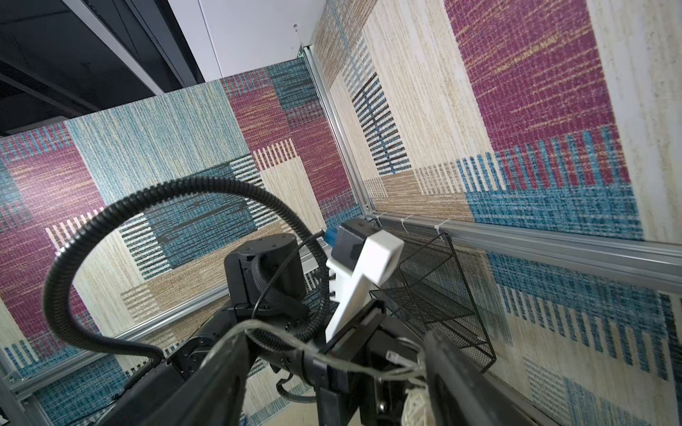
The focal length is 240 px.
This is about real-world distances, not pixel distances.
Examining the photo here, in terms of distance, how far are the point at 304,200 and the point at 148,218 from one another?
442 mm

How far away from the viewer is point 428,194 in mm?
549

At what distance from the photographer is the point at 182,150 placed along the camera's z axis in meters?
0.69

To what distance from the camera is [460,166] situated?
17.08 inches

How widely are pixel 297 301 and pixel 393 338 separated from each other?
0.09m

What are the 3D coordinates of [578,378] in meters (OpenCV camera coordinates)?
(0.408, 0.263, 0.403)

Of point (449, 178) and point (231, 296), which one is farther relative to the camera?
point (449, 178)

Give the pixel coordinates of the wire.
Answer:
(280,334)

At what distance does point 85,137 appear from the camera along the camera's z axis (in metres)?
0.62

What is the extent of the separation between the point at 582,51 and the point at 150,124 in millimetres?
874

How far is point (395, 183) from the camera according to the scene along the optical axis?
647 mm

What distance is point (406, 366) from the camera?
172 mm

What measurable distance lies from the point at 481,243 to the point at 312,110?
2.089 ft

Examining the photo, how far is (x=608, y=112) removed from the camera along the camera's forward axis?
242 millimetres

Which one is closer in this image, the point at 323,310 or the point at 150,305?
the point at 323,310

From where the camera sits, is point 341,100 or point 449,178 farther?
point 341,100

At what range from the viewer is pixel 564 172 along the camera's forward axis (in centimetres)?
29.9

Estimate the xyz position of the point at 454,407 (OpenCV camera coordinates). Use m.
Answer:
(0.038, 0.059, 0.077)
